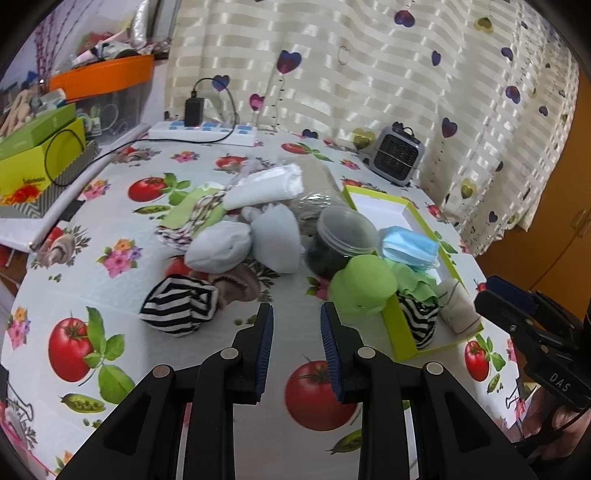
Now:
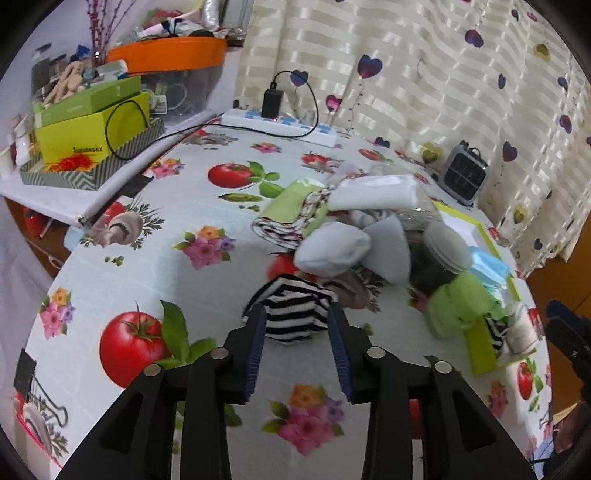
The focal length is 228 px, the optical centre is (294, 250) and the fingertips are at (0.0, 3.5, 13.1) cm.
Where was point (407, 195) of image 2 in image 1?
[284, 185]
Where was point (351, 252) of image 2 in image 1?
[230, 247]
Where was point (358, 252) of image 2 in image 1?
[236, 247]
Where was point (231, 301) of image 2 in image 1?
[136, 302]
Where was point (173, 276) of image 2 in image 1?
[95, 285]
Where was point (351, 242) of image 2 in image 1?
[228, 238]
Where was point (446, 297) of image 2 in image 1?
[340, 283]
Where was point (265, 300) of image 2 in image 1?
[153, 298]
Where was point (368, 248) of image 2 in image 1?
[248, 242]
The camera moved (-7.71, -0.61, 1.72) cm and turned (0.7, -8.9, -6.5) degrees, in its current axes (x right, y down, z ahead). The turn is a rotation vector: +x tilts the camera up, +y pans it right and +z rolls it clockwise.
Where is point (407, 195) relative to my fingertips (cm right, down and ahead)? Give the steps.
In image 1: (284, 185)
Lens distortion: too large to triangulate
Estimated depth ≈ 20.0 cm
Right of the camera ≈ 11.1 cm
Down from the camera ≈ -5.4 cm
Offset = (right, down, depth) - fingertips = (11.1, -5.4, 20.0) - (0.0, 3.5, 13.1) = (11.1, -8.9, 6.9) cm
Between the fingers? no
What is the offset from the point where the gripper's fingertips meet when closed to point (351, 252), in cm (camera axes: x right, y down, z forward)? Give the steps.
In image 1: (230, 247)
Lens distortion: small
Without the rotation = (230, 247) rotated by (-0.7, 8.9, 6.5) degrees = (267, 245)
Disparity in x = 267 - 351 = -84 px
Pixels from centre = 267 - 294 = -27 px
Depth = (focal length × move right - pixels from centre × move ahead) / disparity = (228 × (-7.71) - (-27) × 1.72) / (-84) = (-1757.88 - (-46.44)) / (-84) = -1711.44 / (-84) = 20.4 cm
Right of the camera = (x - centre x) × depth / focal length = (351 - 294) × 20.4 / 228 = 5.1 cm
Down from the camera = (y - centre y) × depth / focal length = (252 - 250) × 20.4 / 228 = 0.2 cm
Offset = (right, down, depth) - fingertips = (5.1, 0.2, 20.4) - (0.0, 3.5, 13.1) = (5.1, -3.3, 7.3) cm
Between the fingers? no
